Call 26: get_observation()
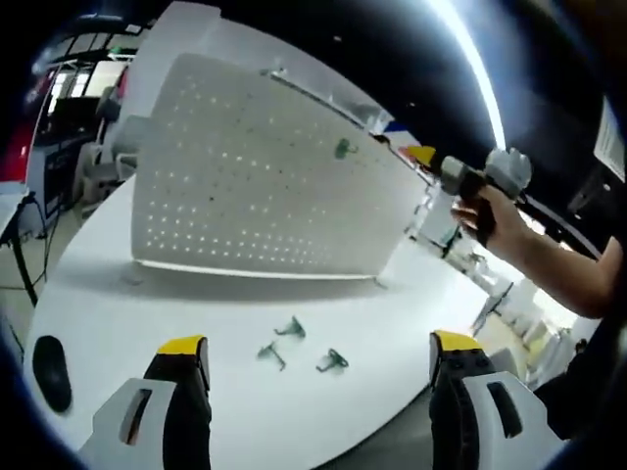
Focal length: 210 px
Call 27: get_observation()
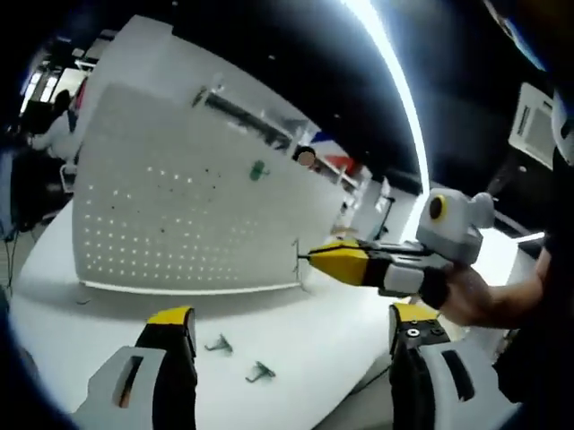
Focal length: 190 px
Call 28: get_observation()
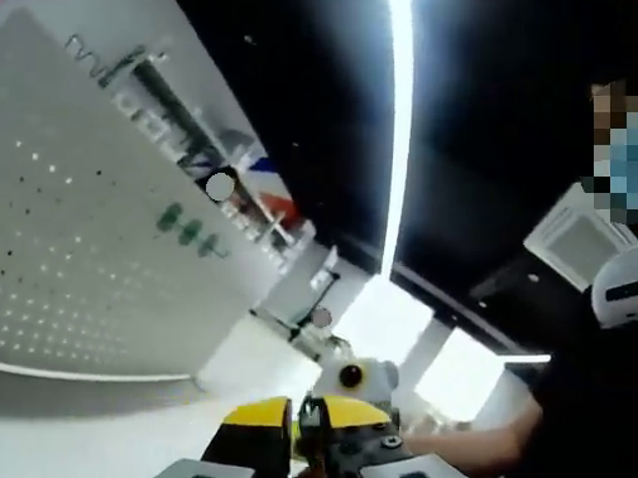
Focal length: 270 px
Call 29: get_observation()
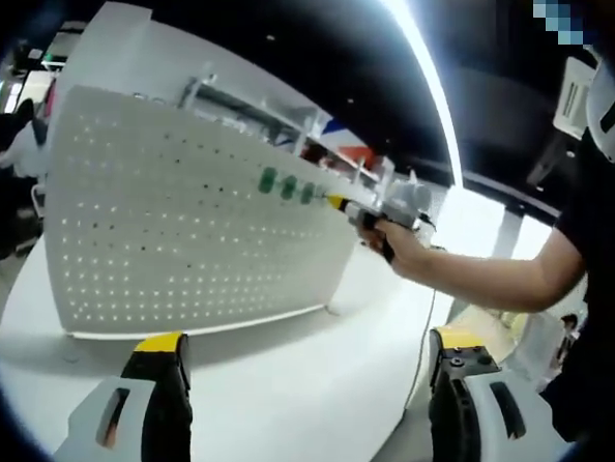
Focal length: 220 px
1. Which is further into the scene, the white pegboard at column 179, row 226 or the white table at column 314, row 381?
white table
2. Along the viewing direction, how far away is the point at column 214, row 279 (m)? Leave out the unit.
0.352
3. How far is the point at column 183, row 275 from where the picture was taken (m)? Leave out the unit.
0.305
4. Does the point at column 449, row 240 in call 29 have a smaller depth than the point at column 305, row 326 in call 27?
Nope.
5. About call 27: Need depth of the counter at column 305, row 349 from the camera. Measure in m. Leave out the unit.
0.353
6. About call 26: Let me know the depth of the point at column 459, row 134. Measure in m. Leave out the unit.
2.759
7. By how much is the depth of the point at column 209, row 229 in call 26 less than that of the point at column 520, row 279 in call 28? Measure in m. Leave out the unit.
2.495
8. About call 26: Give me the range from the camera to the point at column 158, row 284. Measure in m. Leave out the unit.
0.276
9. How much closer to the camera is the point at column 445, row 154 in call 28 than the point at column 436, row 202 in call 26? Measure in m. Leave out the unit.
2.176
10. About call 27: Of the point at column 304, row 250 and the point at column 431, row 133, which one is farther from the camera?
point at column 431, row 133
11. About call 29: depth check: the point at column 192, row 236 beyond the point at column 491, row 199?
Nope.
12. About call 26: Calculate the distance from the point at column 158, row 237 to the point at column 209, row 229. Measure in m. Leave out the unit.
0.099
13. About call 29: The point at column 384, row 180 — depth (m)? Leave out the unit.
4.765
